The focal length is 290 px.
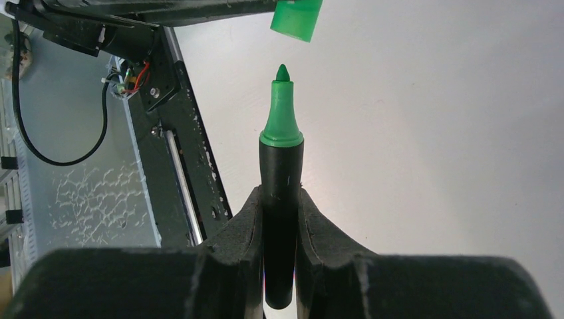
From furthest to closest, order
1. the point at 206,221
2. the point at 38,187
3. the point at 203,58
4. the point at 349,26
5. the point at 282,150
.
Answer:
1. the point at 38,187
2. the point at 203,58
3. the point at 206,221
4. the point at 349,26
5. the point at 282,150

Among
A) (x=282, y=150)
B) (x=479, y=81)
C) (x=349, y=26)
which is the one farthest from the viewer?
(x=349, y=26)

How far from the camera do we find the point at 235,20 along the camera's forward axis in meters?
0.356

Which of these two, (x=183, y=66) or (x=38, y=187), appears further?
(x=38, y=187)

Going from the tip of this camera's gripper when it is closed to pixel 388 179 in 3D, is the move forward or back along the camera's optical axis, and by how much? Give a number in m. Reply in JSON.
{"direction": "forward", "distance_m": 0.104}

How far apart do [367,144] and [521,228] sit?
12.9 centimetres

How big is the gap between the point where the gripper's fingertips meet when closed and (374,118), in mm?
152

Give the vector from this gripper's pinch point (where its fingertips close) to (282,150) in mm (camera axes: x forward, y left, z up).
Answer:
(-51, -1, 20)

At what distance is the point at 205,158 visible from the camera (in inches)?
14.12

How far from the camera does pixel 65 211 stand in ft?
1.662

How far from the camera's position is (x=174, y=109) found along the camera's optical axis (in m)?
0.394

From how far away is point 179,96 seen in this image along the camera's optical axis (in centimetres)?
39.0

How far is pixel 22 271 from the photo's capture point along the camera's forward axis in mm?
564

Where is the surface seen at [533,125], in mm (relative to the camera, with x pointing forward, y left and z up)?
(208, -183, 25)

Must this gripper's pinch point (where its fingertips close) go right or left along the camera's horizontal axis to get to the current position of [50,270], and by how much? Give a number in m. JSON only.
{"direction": "left", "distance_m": 0.025}

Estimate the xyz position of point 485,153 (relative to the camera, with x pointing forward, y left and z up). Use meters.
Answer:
(0.221, -0.156, 0.004)

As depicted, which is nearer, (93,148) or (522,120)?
(522,120)

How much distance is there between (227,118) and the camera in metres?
0.349

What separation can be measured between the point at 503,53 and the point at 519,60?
0.012 meters

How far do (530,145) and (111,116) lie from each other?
53.1cm

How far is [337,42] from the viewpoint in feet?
0.944

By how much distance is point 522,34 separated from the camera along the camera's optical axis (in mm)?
215

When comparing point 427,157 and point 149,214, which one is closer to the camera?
point 427,157

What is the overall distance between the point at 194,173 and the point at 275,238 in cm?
27.9

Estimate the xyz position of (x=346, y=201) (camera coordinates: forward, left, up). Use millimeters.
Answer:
(270, -59, -40)

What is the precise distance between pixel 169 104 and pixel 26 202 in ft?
1.458

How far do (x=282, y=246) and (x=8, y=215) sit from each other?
0.719 meters
